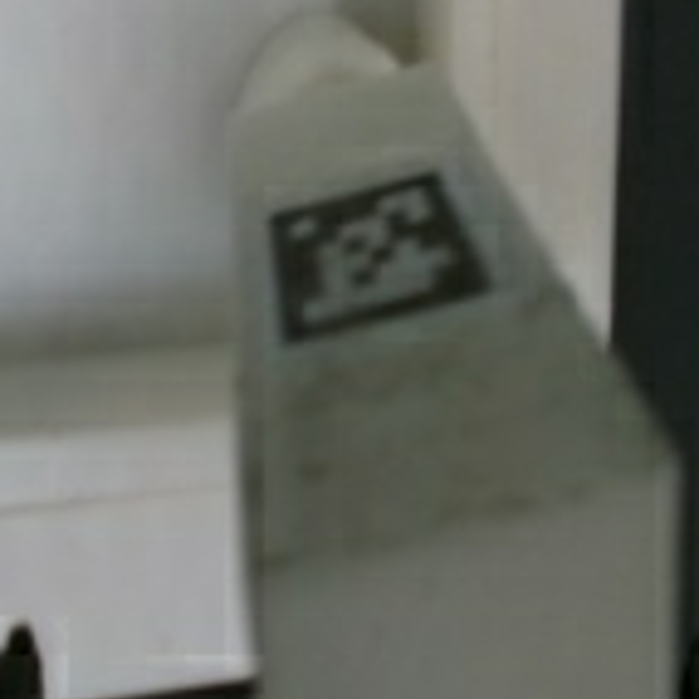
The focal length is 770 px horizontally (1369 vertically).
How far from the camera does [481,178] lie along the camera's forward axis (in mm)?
85

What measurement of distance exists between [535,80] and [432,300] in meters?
0.061

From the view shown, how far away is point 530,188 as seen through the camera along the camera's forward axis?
0.416 feet

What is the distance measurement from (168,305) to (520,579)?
0.338 feet

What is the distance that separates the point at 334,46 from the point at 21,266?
0.063 m

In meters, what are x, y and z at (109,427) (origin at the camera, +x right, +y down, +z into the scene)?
(-0.039, 0.007, 0.125)

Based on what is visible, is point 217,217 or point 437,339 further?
point 217,217

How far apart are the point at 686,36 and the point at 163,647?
120 mm

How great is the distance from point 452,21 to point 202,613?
0.069 meters

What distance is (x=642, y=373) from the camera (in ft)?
0.549

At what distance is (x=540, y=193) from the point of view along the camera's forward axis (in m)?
0.127

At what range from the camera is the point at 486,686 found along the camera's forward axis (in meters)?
0.056

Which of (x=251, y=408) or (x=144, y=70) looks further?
(x=144, y=70)

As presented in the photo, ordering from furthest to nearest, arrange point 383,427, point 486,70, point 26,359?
point 26,359, point 486,70, point 383,427

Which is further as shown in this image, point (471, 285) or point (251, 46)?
point (251, 46)

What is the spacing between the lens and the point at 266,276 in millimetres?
78

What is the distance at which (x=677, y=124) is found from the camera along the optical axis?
0.159 m

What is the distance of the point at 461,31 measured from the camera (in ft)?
0.396

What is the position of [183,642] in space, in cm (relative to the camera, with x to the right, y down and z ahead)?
(-2.8, 2.8, 13.2)

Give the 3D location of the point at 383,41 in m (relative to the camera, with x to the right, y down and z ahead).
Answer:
(0.006, -0.032, 0.144)

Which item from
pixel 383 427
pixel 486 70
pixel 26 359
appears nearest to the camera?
pixel 383 427

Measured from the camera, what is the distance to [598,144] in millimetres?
127
